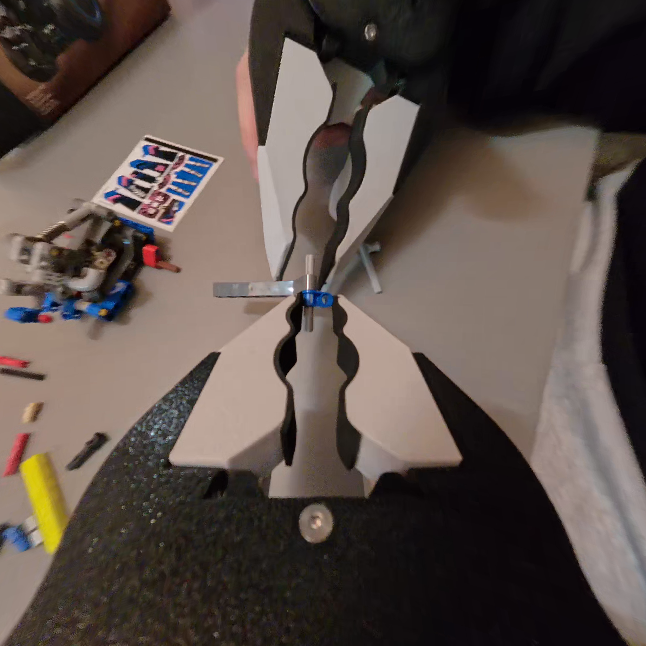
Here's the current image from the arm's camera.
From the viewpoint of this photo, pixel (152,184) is 24 centimeters away.
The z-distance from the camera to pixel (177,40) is 30 centimeters.
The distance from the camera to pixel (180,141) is 25 centimeters.
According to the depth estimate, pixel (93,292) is 18 centimeters from the camera.
